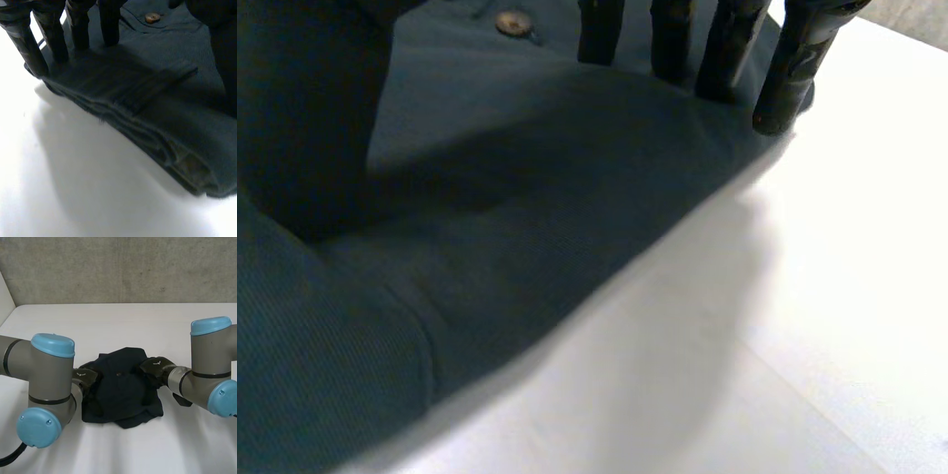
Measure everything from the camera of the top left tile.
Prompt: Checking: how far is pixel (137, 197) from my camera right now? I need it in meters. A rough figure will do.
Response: About 0.22 meters.

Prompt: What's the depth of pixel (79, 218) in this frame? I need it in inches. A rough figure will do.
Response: Roughly 8 inches from the viewpoint.

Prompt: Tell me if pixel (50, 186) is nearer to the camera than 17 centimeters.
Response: No.

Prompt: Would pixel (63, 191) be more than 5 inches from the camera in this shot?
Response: Yes.

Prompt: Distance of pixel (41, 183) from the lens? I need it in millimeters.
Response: Maybe 242 millimeters.

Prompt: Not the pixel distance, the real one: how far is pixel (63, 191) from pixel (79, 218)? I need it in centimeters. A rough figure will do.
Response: I get 4 centimeters.

